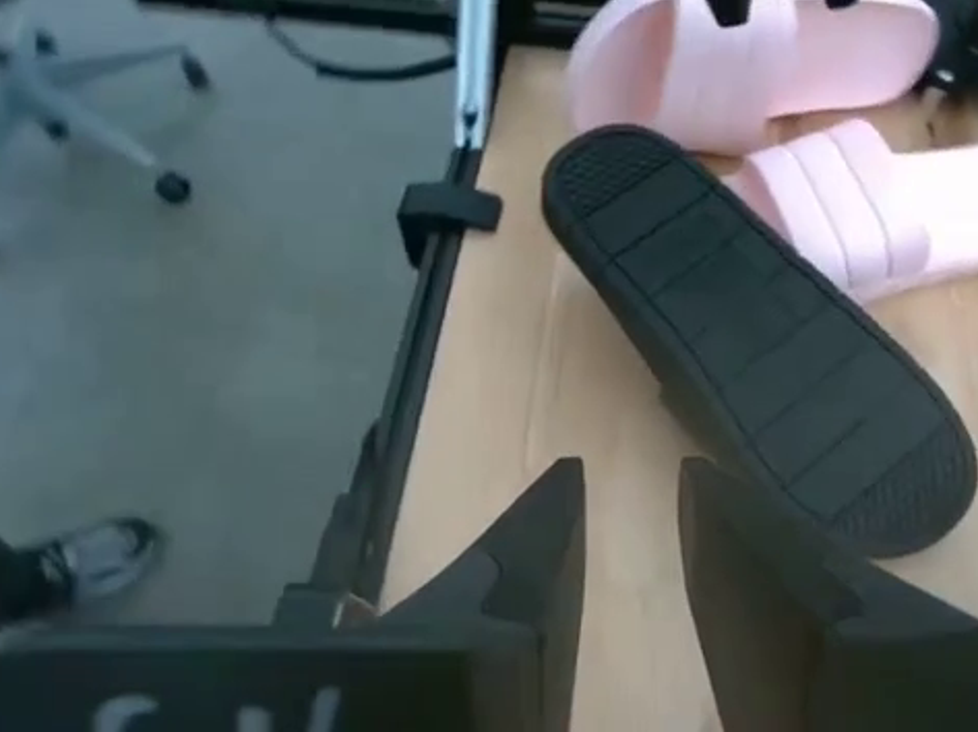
what's the camera-frame offset from the sole-up black slide at (799, 391) to the pink slide at (693, 79) (left/right, up/down, forward/back)? Roughly is fine.
Answer: left: 30 millimetres, up: 183 millimetres, forward: 97 millimetres
In this gripper camera view, is the sole-up black slide at (799, 391) narrow enough to fit between fingers that open to 120 millimetres?
Answer: yes
